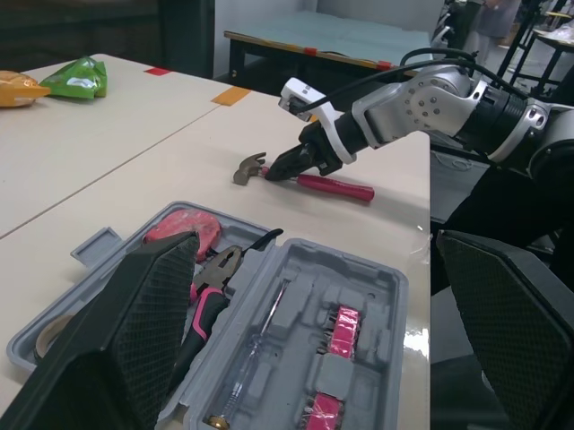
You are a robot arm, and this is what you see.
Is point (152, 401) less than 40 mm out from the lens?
no
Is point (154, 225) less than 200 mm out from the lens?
no
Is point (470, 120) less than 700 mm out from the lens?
yes
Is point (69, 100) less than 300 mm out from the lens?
no
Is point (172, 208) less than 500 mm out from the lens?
yes
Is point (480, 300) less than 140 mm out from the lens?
yes
